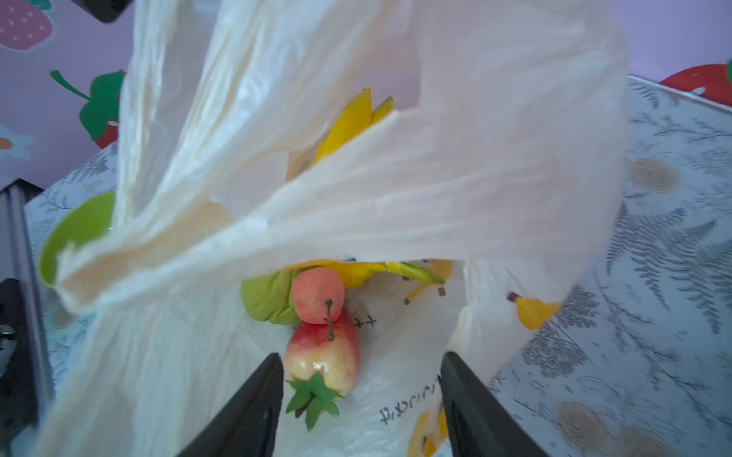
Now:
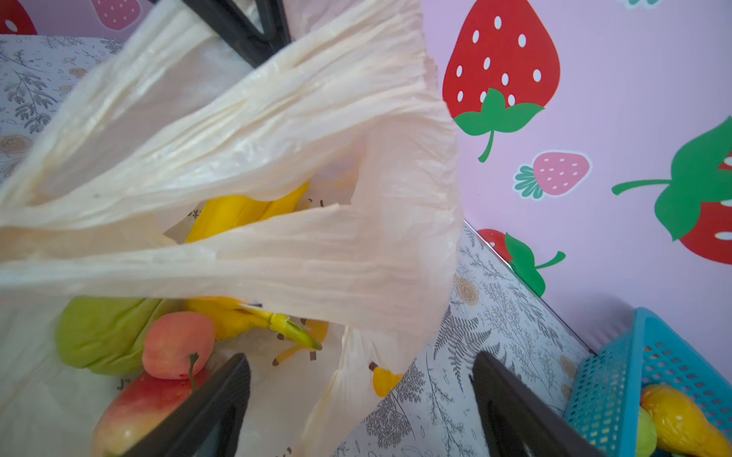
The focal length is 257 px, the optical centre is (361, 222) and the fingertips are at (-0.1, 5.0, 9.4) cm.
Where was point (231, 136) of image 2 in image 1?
[232, 83]
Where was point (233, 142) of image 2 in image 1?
[237, 88]
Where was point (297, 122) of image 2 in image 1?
[288, 16]
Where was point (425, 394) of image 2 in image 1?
[602, 317]
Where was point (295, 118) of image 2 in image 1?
[284, 12]
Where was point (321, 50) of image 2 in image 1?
out of view
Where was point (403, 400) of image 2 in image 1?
[568, 326]
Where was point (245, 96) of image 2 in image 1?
[229, 23]
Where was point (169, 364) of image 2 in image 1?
[313, 310]
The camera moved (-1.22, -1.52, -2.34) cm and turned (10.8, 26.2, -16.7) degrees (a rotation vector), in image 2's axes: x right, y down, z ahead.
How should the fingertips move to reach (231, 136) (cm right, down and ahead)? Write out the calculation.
Match in image 1: (232, 83)
Lens distortion: small
Without the rotation = (232, 83) rotated by (-10.8, -26.2, 16.7) degrees = (119, 46)
Shift in x = 119 − 231 = -112 px
Pixels from centre = 119 − 361 = -242 px
Depth = (focal length × move right − pixels from centre × move ahead) / shift = (257 × (-1.22) − (-242) × (-2.34)) / (-112) = (-313.54 − 566.28) / (-112) = -879.82 / (-112) = 7.9 cm
Right of the camera = (x − centre x) × depth / focal length = (231 − 361) × 7.9 / 257 = -4.0 cm
Down from the camera = (y − centre y) × depth / focal length = (136 − 222) × 7.9 / 257 = -2.6 cm
Offset = (right, down, depth) − fingertips = (-4.0, -2.6, 7.9) − (-0.1, 5.0, 9.4) = (-3.9, -7.6, -1.5) cm
Between the fingers? no
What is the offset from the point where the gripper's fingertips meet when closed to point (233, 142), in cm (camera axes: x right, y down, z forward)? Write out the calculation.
Match in image 1: (237, 88)
Lens distortion: small
Without the rotation = (237, 88) rotated by (-10.8, -26.2, 16.7) degrees = (123, 54)
Shift in x = 123 − 233 = -110 px
Pixels from centre = 123 − 361 = -238 px
Depth = (focal length × move right − pixels from centre × move ahead) / shift = (257 × (-1.22) − (-238) × (-2.34)) / (-110) = (-313.54 − 556.92) / (-110) = -870.46 / (-110) = 7.9 cm
Right of the camera ≈ -4.0 cm
Down from the camera ≈ -2.3 cm
Offset = (right, down, depth) − fingertips = (-4.0, -2.3, 7.9) − (-0.1, 5.0, 9.4) = (-3.9, -7.3, -1.5) cm
Between the fingers? no
